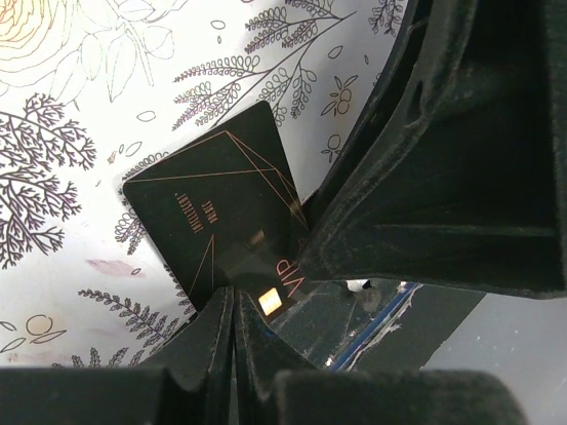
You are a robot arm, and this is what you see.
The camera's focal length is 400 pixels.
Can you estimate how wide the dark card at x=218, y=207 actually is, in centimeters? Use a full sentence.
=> A grasp on the dark card at x=218, y=207 requires a jaw opening of about 5.4 cm.
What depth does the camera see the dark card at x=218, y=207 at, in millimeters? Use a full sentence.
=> The distance between the lens and the dark card at x=218, y=207 is 138 mm.
